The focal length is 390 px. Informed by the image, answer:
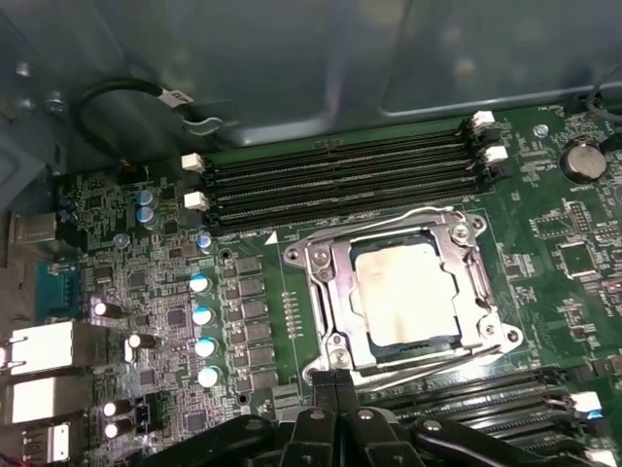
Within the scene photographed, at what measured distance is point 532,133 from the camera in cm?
21.1

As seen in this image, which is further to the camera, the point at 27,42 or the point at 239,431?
the point at 27,42

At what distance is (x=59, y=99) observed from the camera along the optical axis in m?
0.15

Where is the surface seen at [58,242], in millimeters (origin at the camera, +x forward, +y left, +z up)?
(167, 109, -2)

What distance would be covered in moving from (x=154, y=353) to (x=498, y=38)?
8.04 inches

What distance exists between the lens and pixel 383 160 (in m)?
0.20

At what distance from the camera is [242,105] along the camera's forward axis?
7.13 inches

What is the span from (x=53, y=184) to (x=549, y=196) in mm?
257

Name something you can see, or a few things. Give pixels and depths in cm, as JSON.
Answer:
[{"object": "cpu cover", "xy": [330, 282], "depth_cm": 17.9}]

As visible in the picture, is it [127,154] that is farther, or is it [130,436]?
[127,154]

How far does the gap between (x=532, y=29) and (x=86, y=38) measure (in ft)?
0.57

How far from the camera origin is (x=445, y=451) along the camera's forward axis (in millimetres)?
102

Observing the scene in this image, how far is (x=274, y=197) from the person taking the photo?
194 mm

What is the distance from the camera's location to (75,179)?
19.8 centimetres

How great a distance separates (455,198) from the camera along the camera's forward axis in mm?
198

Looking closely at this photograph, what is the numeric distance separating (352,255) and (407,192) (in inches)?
1.78

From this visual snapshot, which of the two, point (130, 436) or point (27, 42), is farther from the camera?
point (130, 436)

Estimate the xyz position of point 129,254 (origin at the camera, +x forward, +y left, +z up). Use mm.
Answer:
(186, 87, -8)
